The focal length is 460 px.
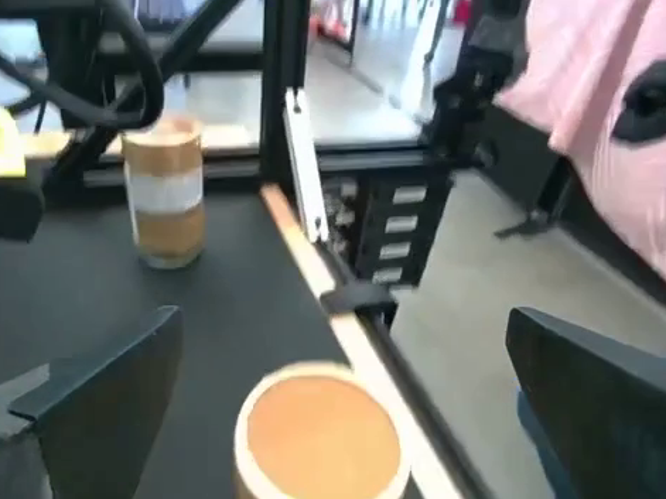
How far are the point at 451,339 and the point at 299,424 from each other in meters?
1.389

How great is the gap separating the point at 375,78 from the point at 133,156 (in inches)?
142.44

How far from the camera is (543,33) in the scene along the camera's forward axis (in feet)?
6.417

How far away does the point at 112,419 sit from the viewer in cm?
7.3

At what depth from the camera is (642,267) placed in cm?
177.9

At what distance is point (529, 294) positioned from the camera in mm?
1708

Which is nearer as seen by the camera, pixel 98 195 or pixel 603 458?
pixel 603 458

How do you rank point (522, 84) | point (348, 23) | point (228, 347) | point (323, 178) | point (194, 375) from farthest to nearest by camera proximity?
point (348, 23), point (522, 84), point (323, 178), point (228, 347), point (194, 375)

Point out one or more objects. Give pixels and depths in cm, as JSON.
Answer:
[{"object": "lid", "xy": [320, 429], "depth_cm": 15.0}]

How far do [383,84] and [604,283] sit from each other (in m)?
2.348

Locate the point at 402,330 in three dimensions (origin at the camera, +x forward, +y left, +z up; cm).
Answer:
(147.2, -21.7, -25.6)

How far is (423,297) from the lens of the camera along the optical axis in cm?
162.0

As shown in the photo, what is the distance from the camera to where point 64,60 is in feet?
2.187

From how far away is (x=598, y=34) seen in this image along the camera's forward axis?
5.714 feet

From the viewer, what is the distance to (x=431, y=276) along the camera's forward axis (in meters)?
1.728

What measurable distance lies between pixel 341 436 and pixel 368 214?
0.442 metres

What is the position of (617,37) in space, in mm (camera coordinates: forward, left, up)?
(1687, -1003, 751)

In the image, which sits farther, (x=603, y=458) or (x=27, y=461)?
(x=603, y=458)
